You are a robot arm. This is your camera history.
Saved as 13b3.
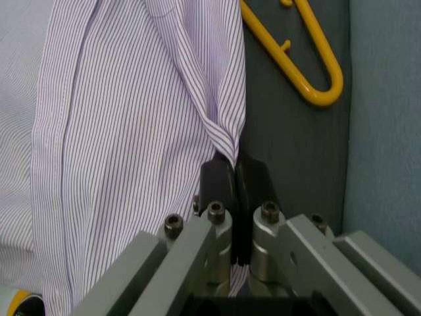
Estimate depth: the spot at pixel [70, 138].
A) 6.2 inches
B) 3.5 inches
A) 6.2 inches
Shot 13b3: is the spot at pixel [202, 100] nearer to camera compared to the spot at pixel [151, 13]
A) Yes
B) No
A) Yes
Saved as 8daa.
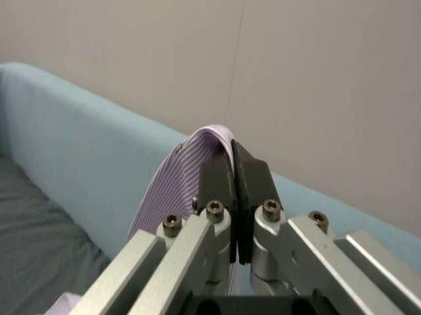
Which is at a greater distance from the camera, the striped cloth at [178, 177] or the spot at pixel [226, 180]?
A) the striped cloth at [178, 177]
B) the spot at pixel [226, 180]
A) the striped cloth at [178, 177]
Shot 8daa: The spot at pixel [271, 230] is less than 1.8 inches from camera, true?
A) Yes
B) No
B) No
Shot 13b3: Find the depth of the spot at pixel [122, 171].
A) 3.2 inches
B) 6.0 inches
B) 6.0 inches
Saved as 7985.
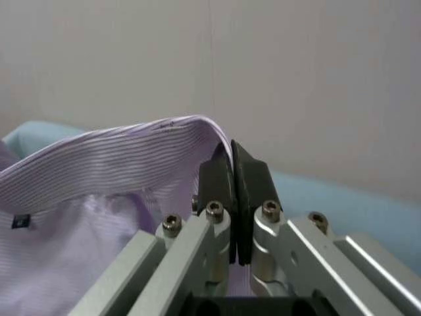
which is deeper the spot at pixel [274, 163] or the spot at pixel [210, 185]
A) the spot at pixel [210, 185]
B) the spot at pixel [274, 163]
B) the spot at pixel [274, 163]
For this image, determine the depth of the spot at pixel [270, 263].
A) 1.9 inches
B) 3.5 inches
B) 3.5 inches
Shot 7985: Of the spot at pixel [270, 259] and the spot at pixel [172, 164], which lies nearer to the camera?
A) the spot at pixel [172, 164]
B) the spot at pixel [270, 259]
B) the spot at pixel [270, 259]
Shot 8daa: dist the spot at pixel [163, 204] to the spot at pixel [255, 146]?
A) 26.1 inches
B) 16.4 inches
B) 16.4 inches
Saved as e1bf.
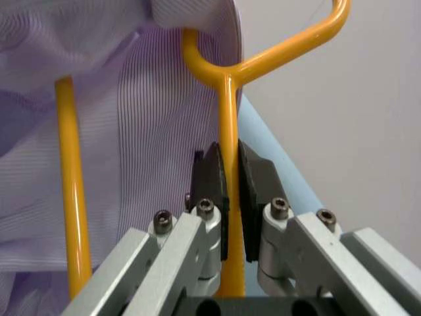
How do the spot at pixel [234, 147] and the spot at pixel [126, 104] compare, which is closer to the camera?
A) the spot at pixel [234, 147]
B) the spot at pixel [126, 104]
A) the spot at pixel [234, 147]
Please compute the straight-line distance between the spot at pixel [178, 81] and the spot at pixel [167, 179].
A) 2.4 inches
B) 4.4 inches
A) 2.4 inches
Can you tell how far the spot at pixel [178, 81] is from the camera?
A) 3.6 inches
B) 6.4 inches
B) 6.4 inches
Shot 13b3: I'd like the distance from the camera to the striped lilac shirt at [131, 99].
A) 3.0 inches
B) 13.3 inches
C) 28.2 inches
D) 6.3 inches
D) 6.3 inches
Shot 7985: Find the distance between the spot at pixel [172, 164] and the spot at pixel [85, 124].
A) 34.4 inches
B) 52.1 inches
A) 34.4 inches
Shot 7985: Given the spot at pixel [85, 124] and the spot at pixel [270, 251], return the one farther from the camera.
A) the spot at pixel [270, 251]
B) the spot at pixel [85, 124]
B) the spot at pixel [85, 124]
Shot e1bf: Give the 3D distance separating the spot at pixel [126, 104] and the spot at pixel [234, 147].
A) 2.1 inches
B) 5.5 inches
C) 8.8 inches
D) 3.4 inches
D) 3.4 inches
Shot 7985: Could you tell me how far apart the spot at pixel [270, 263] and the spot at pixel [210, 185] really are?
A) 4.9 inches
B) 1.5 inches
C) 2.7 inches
B) 1.5 inches
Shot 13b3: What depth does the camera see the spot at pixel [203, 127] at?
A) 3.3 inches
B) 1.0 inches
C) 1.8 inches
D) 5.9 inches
D) 5.9 inches
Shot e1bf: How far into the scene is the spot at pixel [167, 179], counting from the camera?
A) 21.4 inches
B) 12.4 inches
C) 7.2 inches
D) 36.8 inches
C) 7.2 inches
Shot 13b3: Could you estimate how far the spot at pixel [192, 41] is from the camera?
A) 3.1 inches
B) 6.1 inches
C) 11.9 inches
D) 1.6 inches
B) 6.1 inches
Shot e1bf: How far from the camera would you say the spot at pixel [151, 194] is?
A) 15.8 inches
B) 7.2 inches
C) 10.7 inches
B) 7.2 inches
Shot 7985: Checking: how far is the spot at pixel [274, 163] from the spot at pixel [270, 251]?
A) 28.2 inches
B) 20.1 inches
B) 20.1 inches
